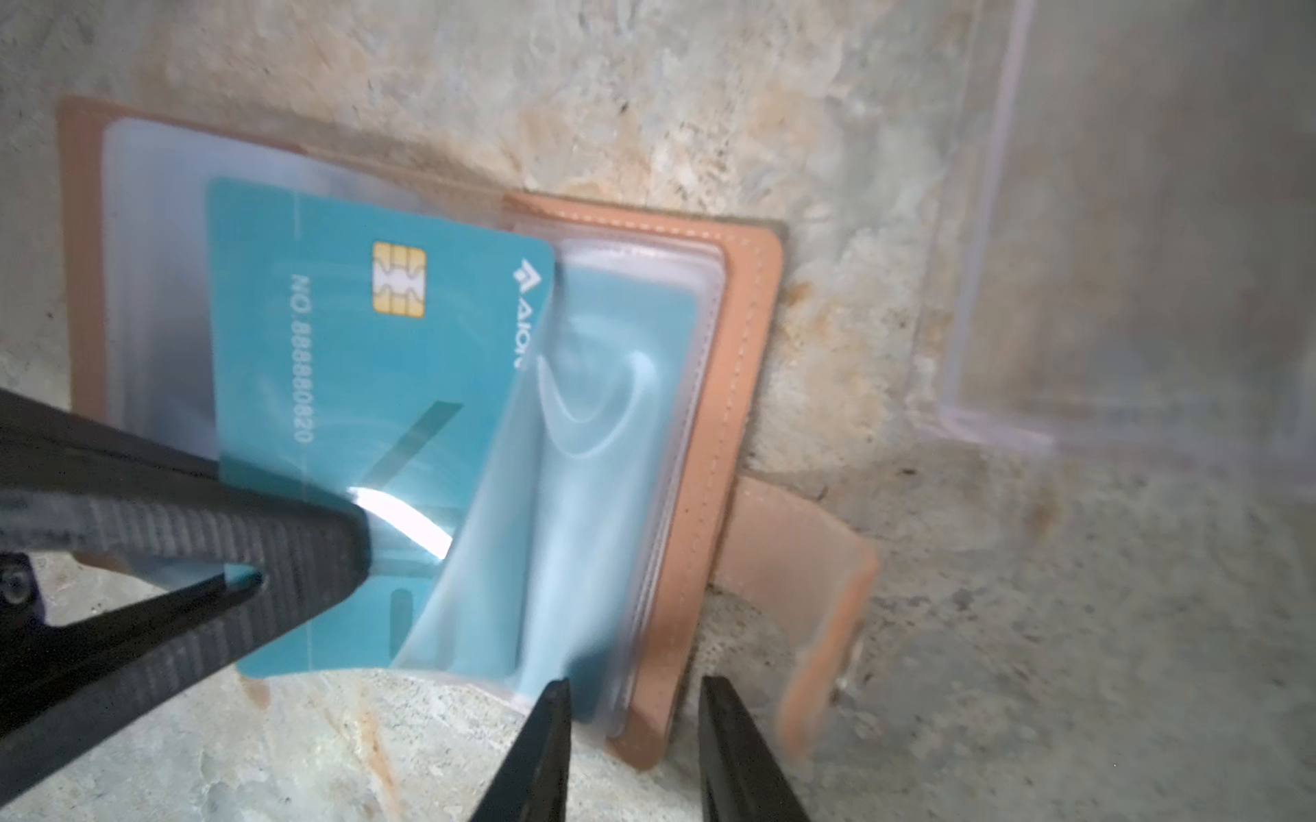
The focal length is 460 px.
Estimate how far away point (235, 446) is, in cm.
8.6
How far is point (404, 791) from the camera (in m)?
0.125
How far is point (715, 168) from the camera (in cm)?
8.9
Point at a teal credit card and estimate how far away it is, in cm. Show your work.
Pixel: (377, 312)
Opposite edges: (379, 208), (398, 648)
Apparent size = sqrt((398 - 379)^2 + (648 - 208)^2) = 440 px
True size: about 8.6 cm
Distance from the camera = focal length * true size / apparent size = 460 * 8.6 / 440 = 9.0 cm
